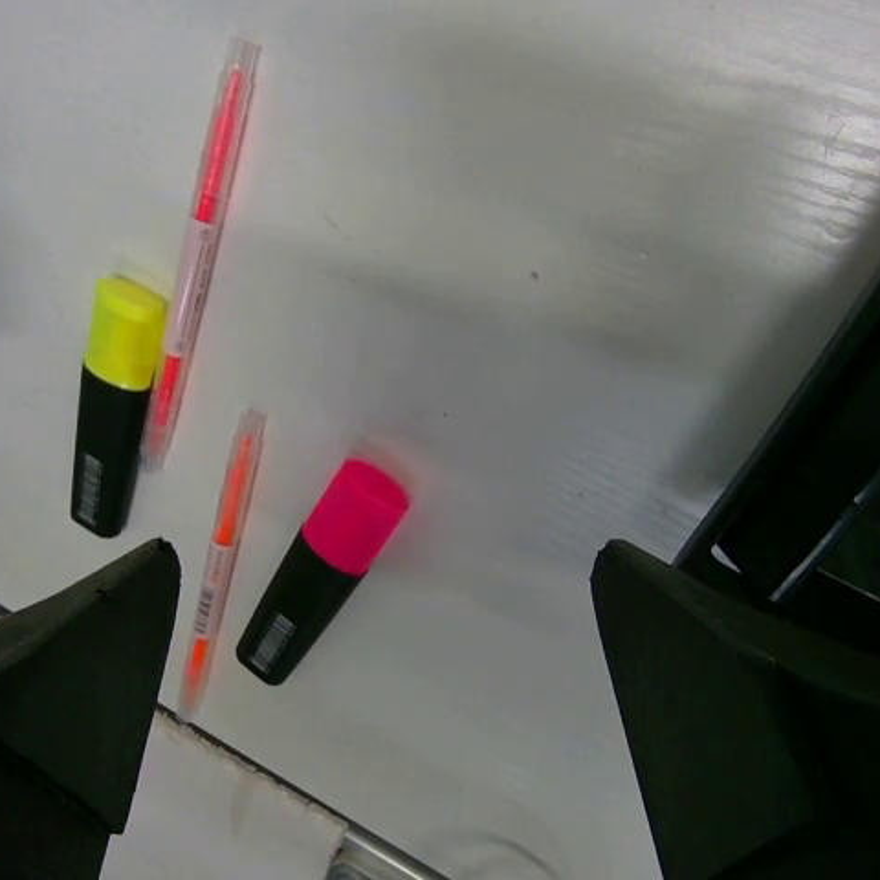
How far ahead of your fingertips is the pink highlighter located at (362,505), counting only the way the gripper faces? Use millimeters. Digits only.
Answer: 57
